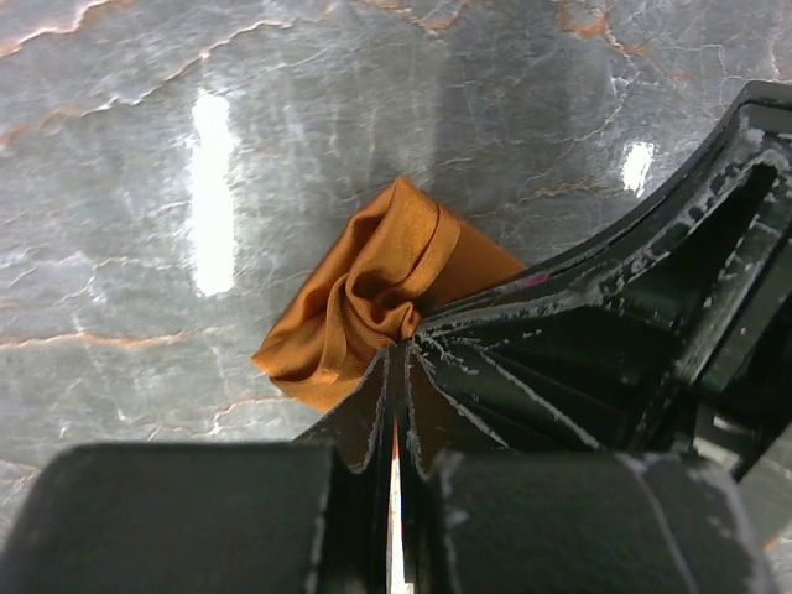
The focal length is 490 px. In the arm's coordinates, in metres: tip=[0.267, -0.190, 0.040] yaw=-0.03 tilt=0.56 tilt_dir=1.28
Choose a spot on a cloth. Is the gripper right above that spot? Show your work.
Cloth: pixel (405, 259)
Where the gripper would land: (385, 322)
Offset right in the image ≈ 0.004 m
Offset up in the image ≈ 0.029 m
Image right, in the arm's axes = (cos(yaw), sin(yaw)) = (cos(-0.03), sin(-0.03)) = (1.000, -0.030)
Image up, in the arm's axes = (-sin(yaw), cos(yaw)) = (0.030, 1.000)
Move = offset right × image right + offset up × image up = 0.004 × (1.000, -0.030) + 0.029 × (0.030, 1.000) = (0.005, 0.029) m
New position = tip + move = (0.267, -0.190) + (0.005, 0.029) = (0.272, -0.161) m
Length of the move = √(0.005² + 0.029²) = 0.029 m
Lined up (within 0.02 m)? 0.029 ≥ 0.02, so no
